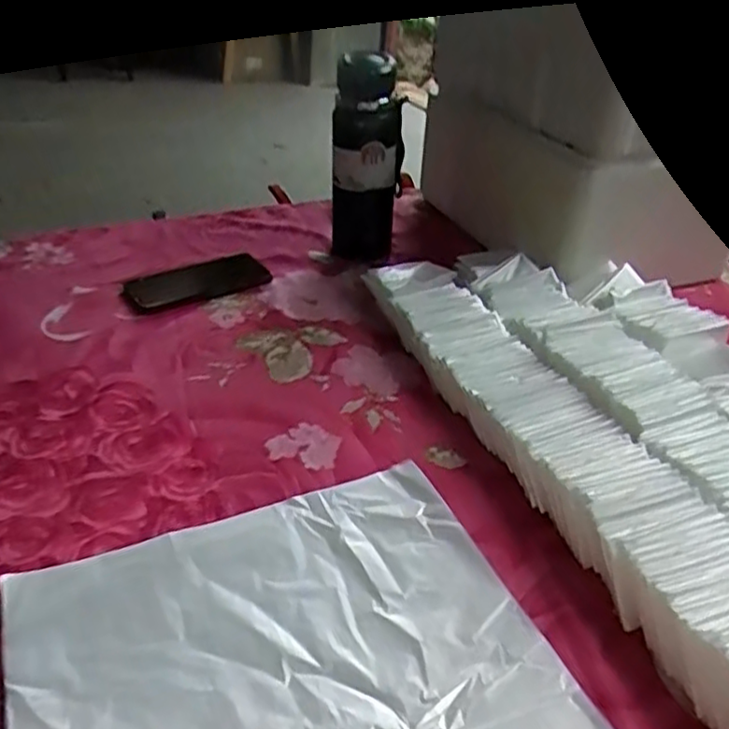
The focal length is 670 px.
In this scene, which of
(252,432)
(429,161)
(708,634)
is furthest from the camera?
(429,161)

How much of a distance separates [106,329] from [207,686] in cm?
40.0

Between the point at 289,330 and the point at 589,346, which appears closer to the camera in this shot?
the point at 589,346

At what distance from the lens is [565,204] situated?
0.74 m

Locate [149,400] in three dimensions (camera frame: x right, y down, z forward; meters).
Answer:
(-0.196, 0.033, 0.607)

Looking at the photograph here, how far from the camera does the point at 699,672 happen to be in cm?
38.8

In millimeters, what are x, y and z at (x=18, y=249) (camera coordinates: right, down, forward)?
(-394, -131, 759)

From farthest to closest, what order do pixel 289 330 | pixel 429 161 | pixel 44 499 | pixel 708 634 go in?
pixel 429 161 → pixel 289 330 → pixel 44 499 → pixel 708 634

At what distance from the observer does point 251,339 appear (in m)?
0.68

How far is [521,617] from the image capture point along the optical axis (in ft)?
1.43

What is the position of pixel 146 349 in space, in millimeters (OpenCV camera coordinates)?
(-214, -15, 653)

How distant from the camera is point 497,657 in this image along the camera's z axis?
0.41m

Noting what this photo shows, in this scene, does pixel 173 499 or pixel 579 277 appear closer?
pixel 173 499

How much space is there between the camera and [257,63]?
2.63 metres

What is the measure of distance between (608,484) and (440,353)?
0.20 m

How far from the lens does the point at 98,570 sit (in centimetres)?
44.9

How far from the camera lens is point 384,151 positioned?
2.472ft

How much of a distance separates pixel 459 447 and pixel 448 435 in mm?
16

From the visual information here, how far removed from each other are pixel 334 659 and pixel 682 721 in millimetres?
209

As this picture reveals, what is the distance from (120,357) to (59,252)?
0.21 metres

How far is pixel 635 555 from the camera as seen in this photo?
0.43 m

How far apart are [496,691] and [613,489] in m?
0.17
